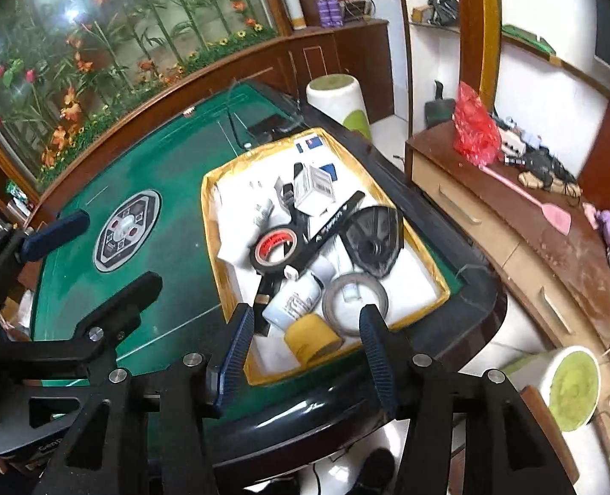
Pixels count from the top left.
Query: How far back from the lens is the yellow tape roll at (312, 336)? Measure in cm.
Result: I'd estimate 20.9 cm.
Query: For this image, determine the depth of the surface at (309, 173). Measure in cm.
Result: Somewhere near 30.5 cm.
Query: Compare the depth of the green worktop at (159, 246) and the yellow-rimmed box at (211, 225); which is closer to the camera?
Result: The yellow-rimmed box, it seems.
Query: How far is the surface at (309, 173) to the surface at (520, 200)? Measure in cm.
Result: Straight line: 84.0 cm.
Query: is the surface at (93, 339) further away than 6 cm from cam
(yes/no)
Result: Yes.
